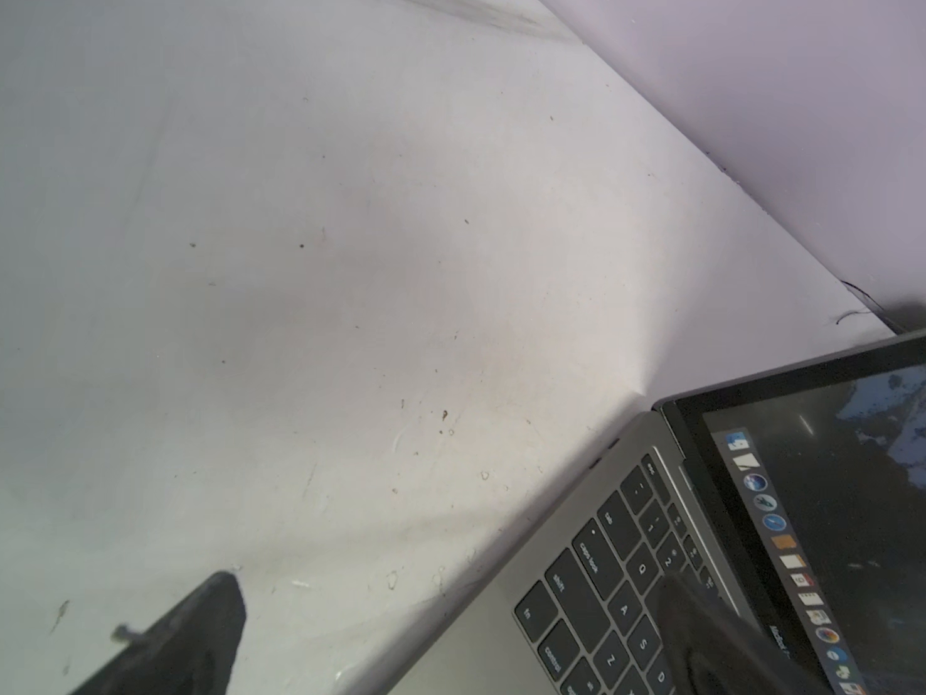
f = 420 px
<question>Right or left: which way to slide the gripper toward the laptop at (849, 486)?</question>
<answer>Right, judging by the image.</answer>
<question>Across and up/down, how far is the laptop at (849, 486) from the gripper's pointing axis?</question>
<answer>It's 6.9in to the right and 1.7in down in the gripper's frame.</answer>
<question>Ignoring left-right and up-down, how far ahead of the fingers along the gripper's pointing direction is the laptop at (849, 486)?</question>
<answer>3.2in along the approach axis.</answer>
